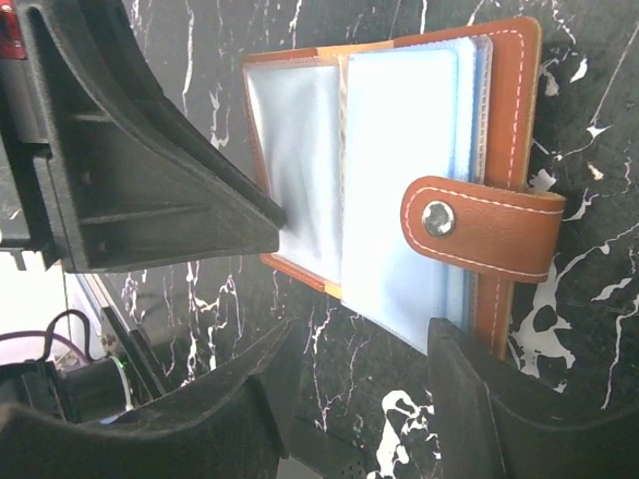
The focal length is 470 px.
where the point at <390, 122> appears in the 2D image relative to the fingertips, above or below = above
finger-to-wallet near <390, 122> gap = 65 mm
